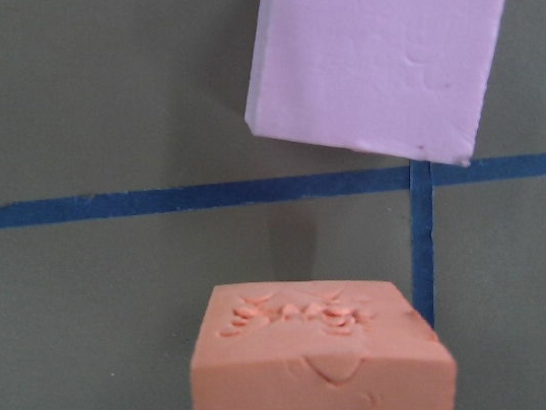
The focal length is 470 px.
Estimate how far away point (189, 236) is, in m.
0.188
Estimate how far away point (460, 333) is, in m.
0.210
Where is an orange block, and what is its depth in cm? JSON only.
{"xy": [286, 344], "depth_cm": 11.7}
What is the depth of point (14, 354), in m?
0.189
